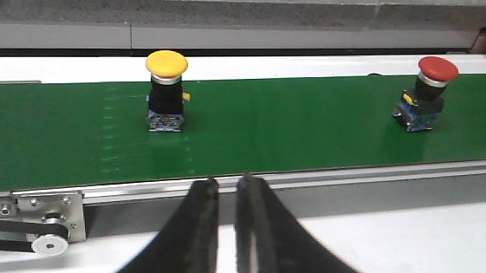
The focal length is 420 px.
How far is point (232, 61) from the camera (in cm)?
66.4
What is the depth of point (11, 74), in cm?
57.9
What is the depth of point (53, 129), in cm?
40.7
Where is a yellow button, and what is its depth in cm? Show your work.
Location: (169, 64)
Endpoints: (145, 64), (187, 64)
Size in pixels = 187 - 145 = 42 px
True size ~ 3.7 cm
Depth = focal length * true size / size in pixels = 420 * 3.7 / 42 = 37.0 cm
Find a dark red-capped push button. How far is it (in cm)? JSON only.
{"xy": [437, 68], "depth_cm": 42.1}
